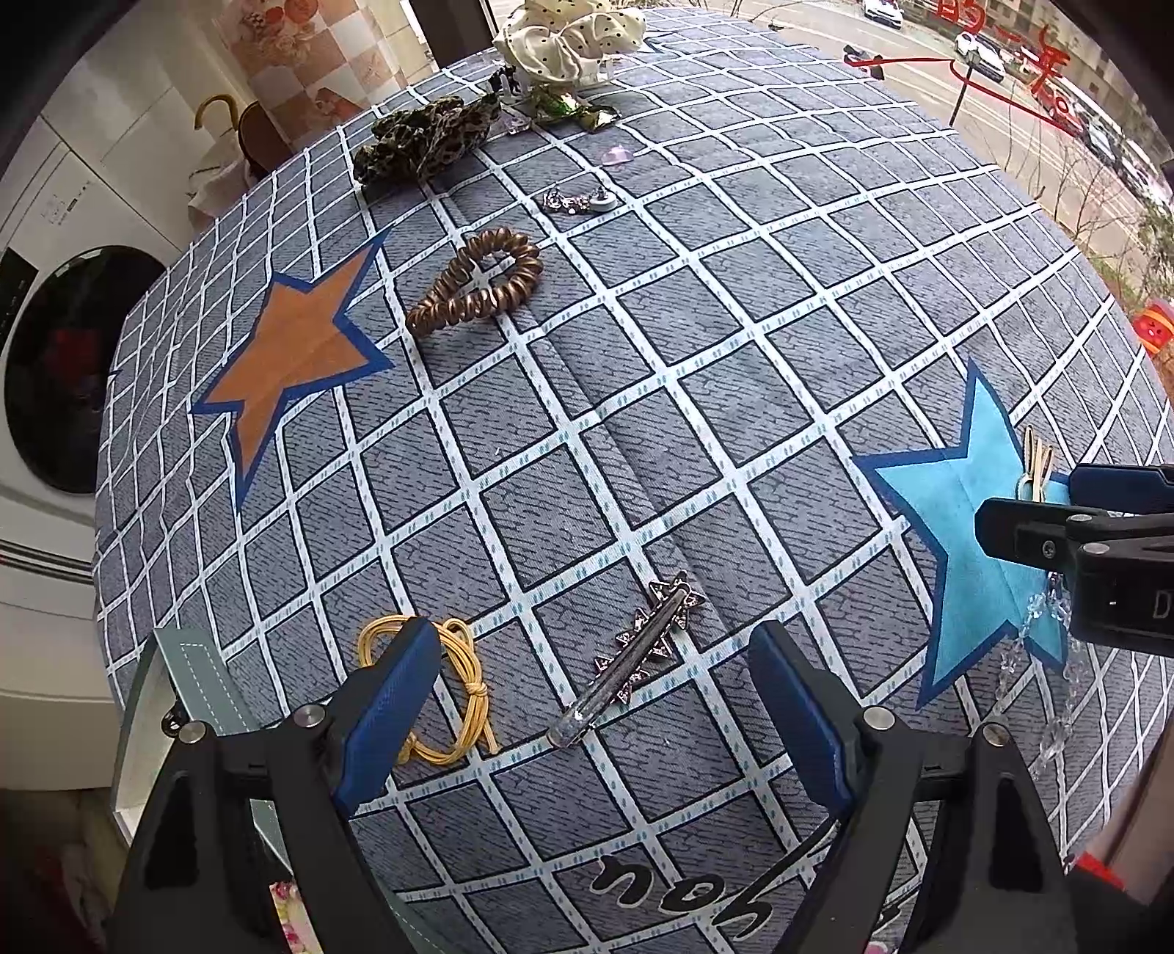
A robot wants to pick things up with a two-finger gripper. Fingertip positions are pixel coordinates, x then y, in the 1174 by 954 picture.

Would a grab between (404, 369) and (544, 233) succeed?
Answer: Yes

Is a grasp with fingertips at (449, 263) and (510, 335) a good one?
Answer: Yes

